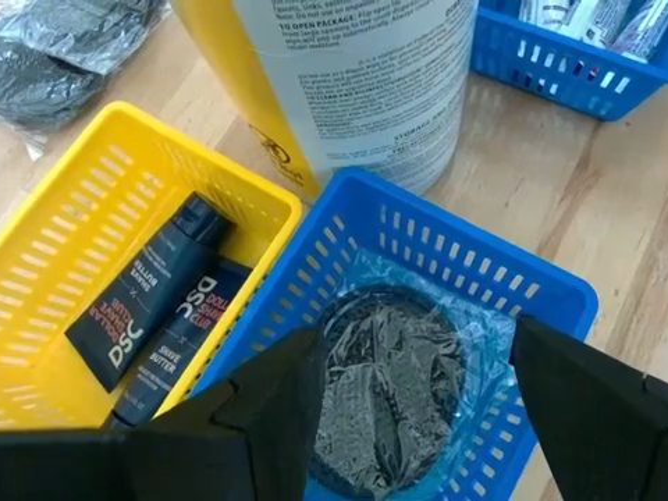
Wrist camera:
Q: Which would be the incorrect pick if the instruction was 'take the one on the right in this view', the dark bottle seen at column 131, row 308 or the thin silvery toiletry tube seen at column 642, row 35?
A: The dark bottle.
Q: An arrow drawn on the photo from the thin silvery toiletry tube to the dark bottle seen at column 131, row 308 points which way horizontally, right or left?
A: Left.
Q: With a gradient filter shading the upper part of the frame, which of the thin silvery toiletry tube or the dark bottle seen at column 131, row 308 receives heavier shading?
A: The thin silvery toiletry tube.
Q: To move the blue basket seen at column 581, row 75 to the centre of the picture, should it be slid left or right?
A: Left.
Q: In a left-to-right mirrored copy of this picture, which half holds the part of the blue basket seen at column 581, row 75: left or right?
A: Left.
